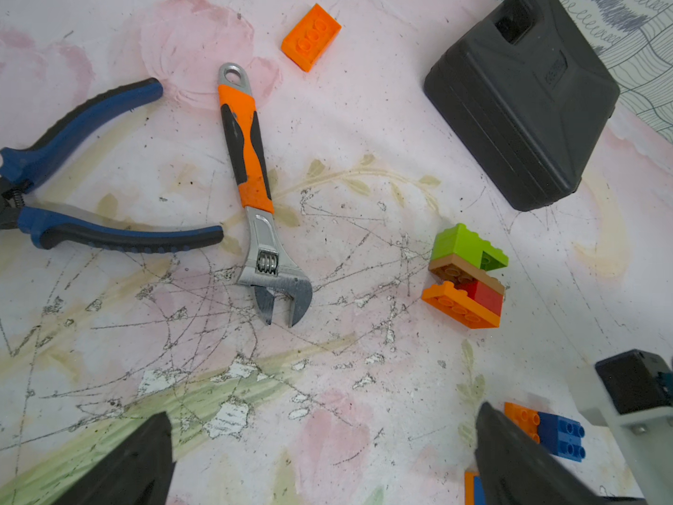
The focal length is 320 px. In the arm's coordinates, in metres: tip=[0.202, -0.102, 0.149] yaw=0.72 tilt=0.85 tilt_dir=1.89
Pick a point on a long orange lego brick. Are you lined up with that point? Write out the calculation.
Long orange lego brick: at (443, 297)
Spot straight below the gripper: (245, 388)
Gap right in the picture ≈ 0.162 m
Gap up in the picture ≈ 0.065 m
Picture right, in the arm's axes = (cos(yaw), sin(yaw)) = (cos(0.72), sin(0.72)) = (0.752, 0.659)
Picture up, in the arm's axes = (-sin(yaw), cos(yaw)) = (-0.659, 0.752)
Move = gap right × picture right + gap up × picture up = 0.162 × (0.752, 0.659) + 0.065 × (-0.659, 0.752) = (0.079, 0.156) m
New position = tip + move = (0.202, -0.102) + (0.079, 0.156) = (0.281, 0.054) m
Distance to move = √(0.079² + 0.156²) = 0.175 m
Lined up (within 0.02 m)? 0.175 ≥ 0.02, so no
